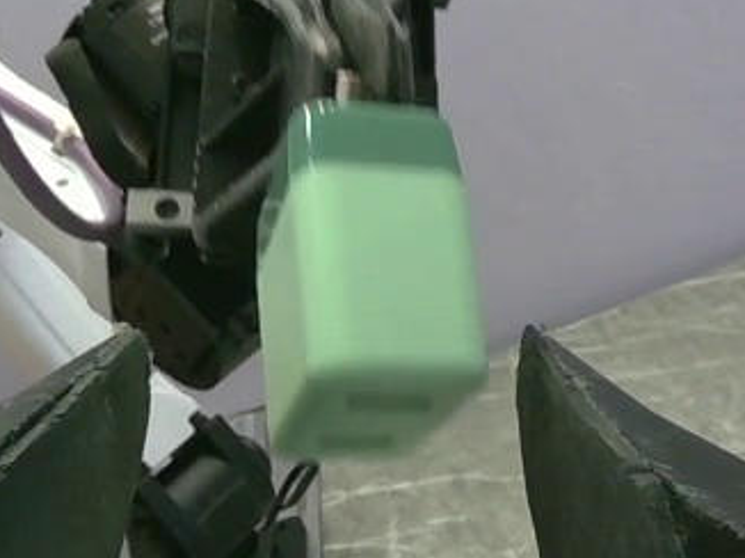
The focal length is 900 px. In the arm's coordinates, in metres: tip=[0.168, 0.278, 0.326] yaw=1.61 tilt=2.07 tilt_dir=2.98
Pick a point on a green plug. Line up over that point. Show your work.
Green plug: at (366, 248)
Where the gripper would land: (327, 354)
Error right in the picture ≈ 0.014 m
Error up in the picture ≈ -0.016 m (measured parallel to the ground, though from here the point appears above the landing spot)
Picture right, in the arm's axes = (cos(yaw), sin(yaw)) = (cos(1.61), sin(1.61)) = (-0.039, 0.999)
Picture up, in the arm's axes = (-sin(yaw), cos(yaw)) = (-0.999, -0.039)
Move = error right × picture right + error up × picture up = 0.014 × (-0.039, 0.999) + (-0.016) × (-0.999, -0.039) = (0.015, 0.015) m
Target = tip + move = (0.168, 0.278) + (0.015, 0.015) = (0.183, 0.293) m
Length of the move = √(0.015² + 0.015²) = 0.021 m
Lined up already (within 0.02 m)? 0.021 ≥ 0.02, so no
